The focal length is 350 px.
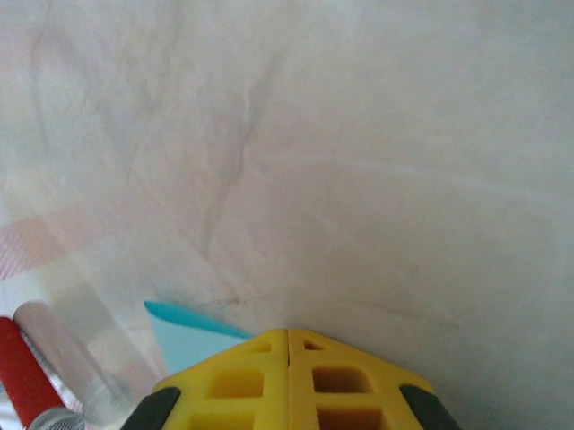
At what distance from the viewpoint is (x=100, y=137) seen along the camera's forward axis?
0.412 ft

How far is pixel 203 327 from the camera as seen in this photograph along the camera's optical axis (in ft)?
0.400

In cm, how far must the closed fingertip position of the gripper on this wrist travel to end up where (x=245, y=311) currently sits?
1.8

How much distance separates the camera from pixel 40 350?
40.3 centimetres

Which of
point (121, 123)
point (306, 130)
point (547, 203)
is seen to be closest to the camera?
point (547, 203)

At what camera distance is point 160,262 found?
0.129m

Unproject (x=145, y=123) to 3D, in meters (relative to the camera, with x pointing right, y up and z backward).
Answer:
(-0.041, 0.028, -0.104)

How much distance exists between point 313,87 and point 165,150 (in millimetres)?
55

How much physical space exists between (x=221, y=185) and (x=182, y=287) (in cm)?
5.0

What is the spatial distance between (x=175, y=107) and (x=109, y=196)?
63 millimetres

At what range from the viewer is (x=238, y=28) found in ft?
0.234

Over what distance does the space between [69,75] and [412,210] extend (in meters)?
0.128

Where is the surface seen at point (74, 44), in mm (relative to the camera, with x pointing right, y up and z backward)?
(-69, 57, -115)

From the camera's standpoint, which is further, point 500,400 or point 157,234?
point 157,234

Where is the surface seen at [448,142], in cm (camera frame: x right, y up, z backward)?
(2.5, 1.1, -5.3)

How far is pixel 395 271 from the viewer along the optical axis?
0.067 meters

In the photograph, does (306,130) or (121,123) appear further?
(121,123)

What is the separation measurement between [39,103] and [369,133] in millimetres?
157

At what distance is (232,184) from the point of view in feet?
0.290

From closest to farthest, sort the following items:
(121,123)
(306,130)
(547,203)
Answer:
1. (547,203)
2. (306,130)
3. (121,123)

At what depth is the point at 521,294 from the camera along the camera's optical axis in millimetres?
54

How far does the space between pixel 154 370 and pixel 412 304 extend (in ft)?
0.499

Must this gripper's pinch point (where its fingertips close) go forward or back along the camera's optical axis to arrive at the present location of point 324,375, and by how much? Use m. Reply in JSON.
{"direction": "back", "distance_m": 0.021}

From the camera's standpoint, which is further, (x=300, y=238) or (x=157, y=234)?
(x=157, y=234)

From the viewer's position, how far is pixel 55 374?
1.302 feet

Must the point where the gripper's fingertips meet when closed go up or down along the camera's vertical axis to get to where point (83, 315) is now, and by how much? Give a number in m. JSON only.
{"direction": "down", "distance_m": 0.029}

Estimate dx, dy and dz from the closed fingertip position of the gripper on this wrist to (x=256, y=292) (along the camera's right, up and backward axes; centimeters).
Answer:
(-0.9, 1.4, -0.5)
